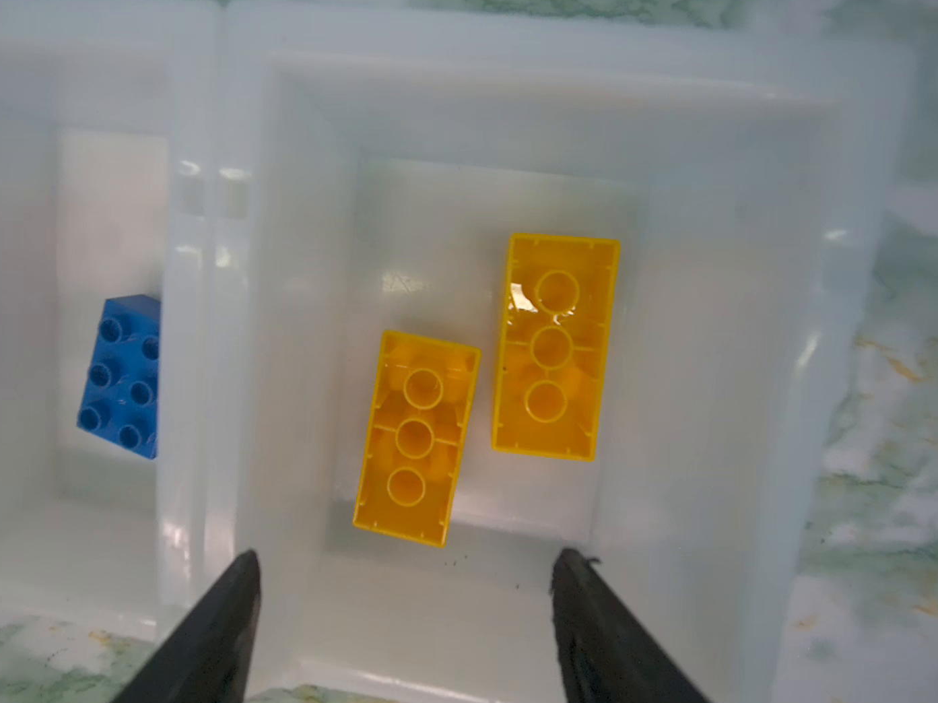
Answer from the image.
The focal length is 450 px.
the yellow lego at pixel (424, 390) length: 64 millimetres
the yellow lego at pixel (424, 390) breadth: 31 millimetres
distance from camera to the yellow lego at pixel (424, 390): 146 millimetres
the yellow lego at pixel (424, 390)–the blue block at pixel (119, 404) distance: 111 millimetres
